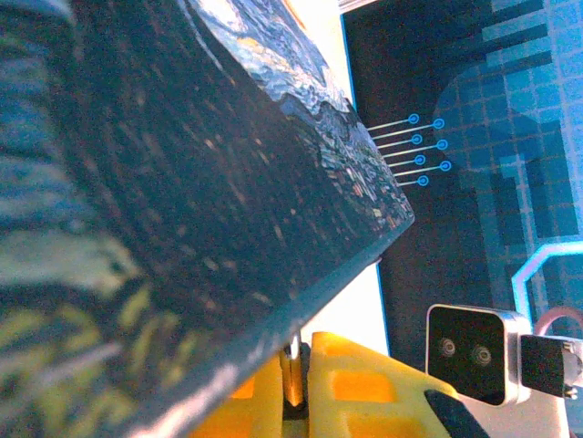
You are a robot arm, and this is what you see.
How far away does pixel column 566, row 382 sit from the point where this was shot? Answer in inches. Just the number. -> 5.8
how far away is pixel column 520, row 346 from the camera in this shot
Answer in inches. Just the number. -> 6.3
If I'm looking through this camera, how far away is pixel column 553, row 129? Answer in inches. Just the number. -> 21.1
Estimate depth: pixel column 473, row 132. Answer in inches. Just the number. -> 22.9
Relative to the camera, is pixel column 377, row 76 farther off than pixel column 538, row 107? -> yes
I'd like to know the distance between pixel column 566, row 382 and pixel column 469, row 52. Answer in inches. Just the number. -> 23.0
